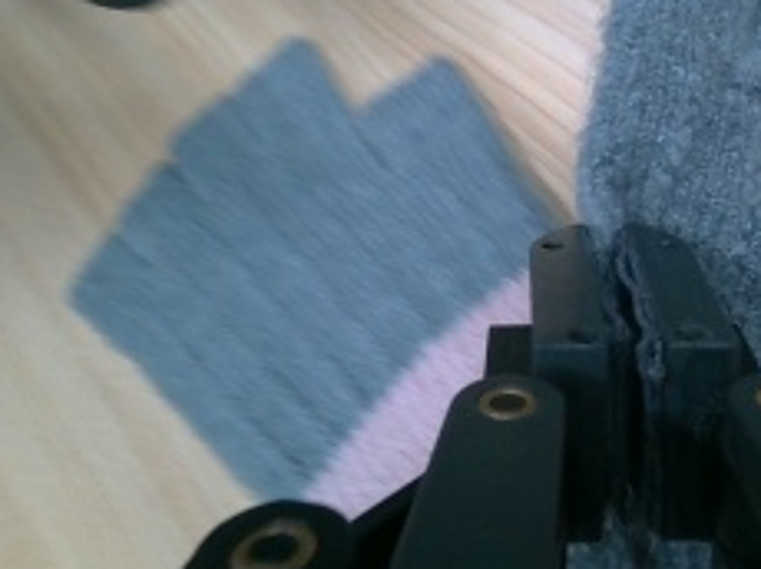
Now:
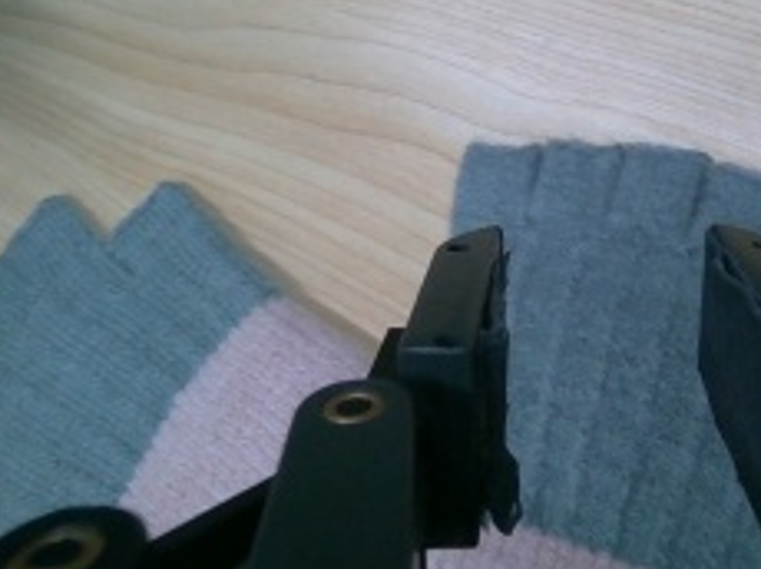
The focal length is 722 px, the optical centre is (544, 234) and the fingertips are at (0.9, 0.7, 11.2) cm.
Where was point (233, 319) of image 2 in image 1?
[510, 266]
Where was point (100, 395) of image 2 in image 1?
[330, 308]
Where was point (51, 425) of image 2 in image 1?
[265, 323]
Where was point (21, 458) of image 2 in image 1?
[228, 350]
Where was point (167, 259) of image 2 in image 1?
[431, 161]
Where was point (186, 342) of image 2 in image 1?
[447, 278]
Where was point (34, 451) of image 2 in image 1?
[244, 348]
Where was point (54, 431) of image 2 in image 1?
[268, 332]
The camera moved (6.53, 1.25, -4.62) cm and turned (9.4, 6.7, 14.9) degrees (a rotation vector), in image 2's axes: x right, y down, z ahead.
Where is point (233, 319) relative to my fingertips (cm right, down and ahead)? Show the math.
Same point in image 1: (510, 266)
Lens distortion: small
Without the rotation = (510, 266) rotated by (-9.4, -6.7, -14.9) degrees = (449, 406)
Disparity in x = 449 − 233 = 216 px
Pixels from centre = 449 − 544 = -95 px
Depth = (focal length × move right − pixels from centre × move ahead) ÷ disparity = (722 × 6.53 − (-95) × (-4.62)) ÷ 216 = (4714.66 − 438.9) ÷ 216 = 4275.76 ÷ 216 = 19.8 cm
Right of the camera = (x − centre x) × depth ÷ focal length = (233 − 544) × 19.8 ÷ 722 = -8.5 cm
Down from the camera = (y − centre y) × depth ÷ focal length = (319 − 234) × 19.8 ÷ 722 = 2.3 cm
Offset = (right, down, depth) − fingertips = (-8.5, 2.3, 19.8) − (0.9, 0.7, 11.2) = (-9.4, 1.6, 8.6) cm
If I closed now, would that point be between the fingertips? no
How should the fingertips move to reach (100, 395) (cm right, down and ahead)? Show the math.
Same point in image 1: (330, 308)
Lens distortion: small
Without the rotation = (330, 308) rotated by (-9.4, -6.7, -14.9) degrees = (270, 505)
Disparity in x = 270 − 100 = 170 px
Pixels from centre = 270 − 544 = -274 px
Depth = (focal length × move right − pixels from centre × move ahead) ÷ disparity = (722 × 6.53 − (-274) × (-4.62)) ÷ 170 = (4714.66 − 1265.88) ÷ 170 = 3448.78 ÷ 170 = 20.3 cm
Right of the camera = (x − centre x) × depth ÷ focal length = (100 − 544) × 20.3 ÷ 722 = -12.5 cm
Down from the camera = (y − centre y) × depth ÷ focal length = (395 − 234) × 20.3 ÷ 722 = 4.5 cm
Offset = (right, down, depth) − fingertips = (-12.5, 4.5, 20.3) − (0.9, 0.7, 11.2) = (-13.4, 3.8, 9.1) cm
If I closed now, would that point be between the fingertips? no
